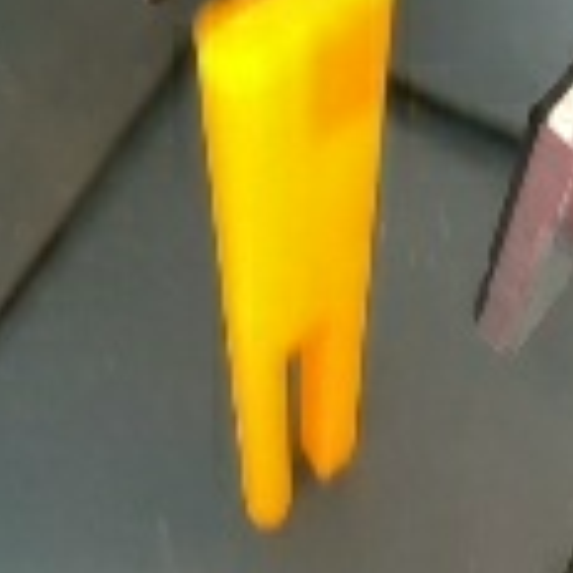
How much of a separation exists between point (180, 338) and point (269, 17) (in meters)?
0.163

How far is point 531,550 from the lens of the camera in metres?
0.253

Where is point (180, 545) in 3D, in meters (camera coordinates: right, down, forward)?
(-0.035, 0.064, 0.255)

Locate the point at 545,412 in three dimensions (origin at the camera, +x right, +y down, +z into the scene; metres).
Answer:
(0.091, 0.033, 0.274)

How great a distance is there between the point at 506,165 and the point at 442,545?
13.1cm

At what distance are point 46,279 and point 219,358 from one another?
0.247 ft

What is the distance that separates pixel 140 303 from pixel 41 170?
0.056 m

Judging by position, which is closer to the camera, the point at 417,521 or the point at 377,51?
the point at 377,51

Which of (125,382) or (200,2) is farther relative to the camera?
(200,2)

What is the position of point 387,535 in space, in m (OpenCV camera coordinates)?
(0.033, 0.061, 0.256)

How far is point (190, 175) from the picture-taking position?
325 mm

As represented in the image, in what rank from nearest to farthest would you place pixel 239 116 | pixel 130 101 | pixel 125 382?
pixel 239 116 → pixel 125 382 → pixel 130 101

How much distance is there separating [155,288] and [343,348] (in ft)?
0.354

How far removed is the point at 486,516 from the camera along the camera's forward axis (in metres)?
0.258

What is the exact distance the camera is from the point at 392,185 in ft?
1.054

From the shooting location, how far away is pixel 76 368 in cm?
28.5

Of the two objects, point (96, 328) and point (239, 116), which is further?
point (96, 328)

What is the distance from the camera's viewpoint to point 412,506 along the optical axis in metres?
0.260

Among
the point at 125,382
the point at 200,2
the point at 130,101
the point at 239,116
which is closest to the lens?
the point at 239,116

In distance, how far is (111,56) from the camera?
32.1 cm

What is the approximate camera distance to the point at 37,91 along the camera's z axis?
30.0cm

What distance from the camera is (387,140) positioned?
33.2 cm

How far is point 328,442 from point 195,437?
0.168ft
